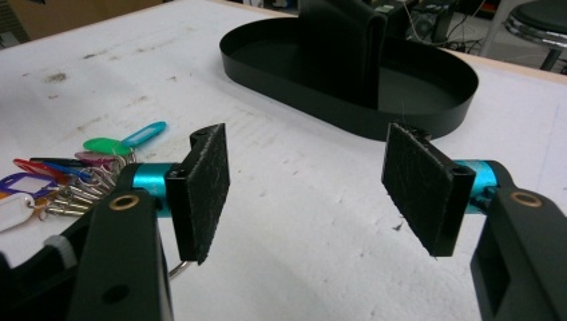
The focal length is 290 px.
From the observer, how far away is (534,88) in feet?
1.002

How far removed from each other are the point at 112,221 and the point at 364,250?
0.149 m

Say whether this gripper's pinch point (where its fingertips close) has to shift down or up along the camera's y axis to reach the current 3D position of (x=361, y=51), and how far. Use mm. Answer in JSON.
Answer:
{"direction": "up", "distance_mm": 94}

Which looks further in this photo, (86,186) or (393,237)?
(86,186)

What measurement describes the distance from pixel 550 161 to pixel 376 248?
16.8cm

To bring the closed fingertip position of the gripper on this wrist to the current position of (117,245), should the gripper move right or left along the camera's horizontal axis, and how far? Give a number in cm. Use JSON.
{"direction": "left", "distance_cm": 4.2}

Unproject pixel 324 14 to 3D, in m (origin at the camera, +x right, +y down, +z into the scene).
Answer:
(0.041, -0.148, 0.293)

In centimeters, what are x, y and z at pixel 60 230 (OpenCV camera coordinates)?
(-15.1, 4.8, 19.6)

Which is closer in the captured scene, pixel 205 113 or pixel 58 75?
pixel 205 113

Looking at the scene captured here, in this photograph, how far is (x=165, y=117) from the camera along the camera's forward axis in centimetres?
29.5

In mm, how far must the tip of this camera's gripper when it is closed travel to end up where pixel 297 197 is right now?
100

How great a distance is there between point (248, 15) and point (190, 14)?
11.6cm

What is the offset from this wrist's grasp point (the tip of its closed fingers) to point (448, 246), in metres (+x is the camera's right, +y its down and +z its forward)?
(0.037, 0.017, -0.032)

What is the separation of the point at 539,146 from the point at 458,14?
2204 millimetres

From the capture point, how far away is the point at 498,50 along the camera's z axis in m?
1.822

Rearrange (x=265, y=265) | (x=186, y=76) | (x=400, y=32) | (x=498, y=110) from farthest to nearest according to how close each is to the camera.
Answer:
(x=400, y=32) → (x=186, y=76) → (x=498, y=110) → (x=265, y=265)

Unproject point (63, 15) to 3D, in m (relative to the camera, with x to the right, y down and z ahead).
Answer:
(-1.164, -0.767, 1.529)

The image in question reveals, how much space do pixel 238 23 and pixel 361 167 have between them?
0.386 m

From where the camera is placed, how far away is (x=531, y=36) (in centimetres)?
79.6

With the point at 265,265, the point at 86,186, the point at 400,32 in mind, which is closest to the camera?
the point at 265,265

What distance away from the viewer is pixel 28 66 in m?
0.403

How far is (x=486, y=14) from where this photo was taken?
7.293 feet

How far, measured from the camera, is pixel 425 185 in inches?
3.33

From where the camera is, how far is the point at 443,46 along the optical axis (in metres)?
1.653

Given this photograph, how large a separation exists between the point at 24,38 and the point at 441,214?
2394 millimetres

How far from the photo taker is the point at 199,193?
0.081m

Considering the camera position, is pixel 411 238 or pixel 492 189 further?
pixel 411 238
